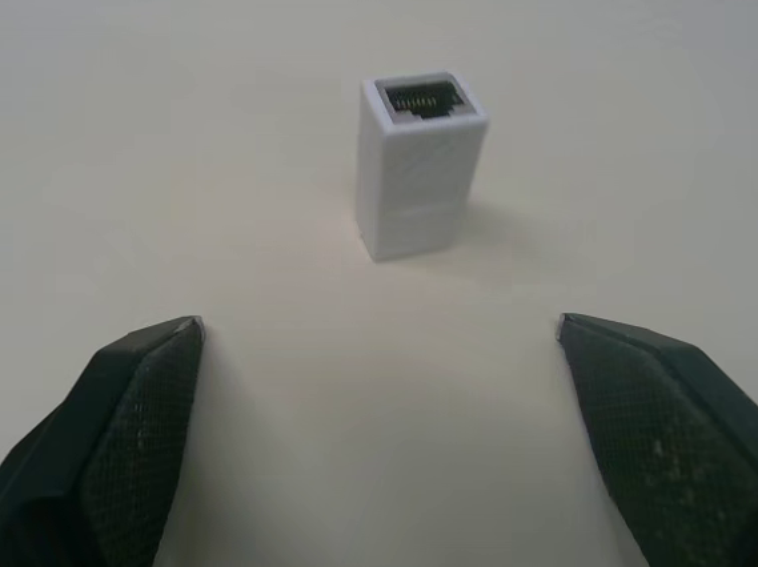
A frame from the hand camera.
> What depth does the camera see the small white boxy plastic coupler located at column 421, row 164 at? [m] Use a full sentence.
Measured from the camera, the small white boxy plastic coupler located at column 421, row 164 is 0.096 m away.
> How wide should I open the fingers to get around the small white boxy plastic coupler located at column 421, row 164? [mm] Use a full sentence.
The real width of the small white boxy plastic coupler located at column 421, row 164 is roughly 23 mm.
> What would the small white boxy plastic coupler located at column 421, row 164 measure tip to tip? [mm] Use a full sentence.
The span of the small white boxy plastic coupler located at column 421, row 164 along its longest direction is 37 mm.
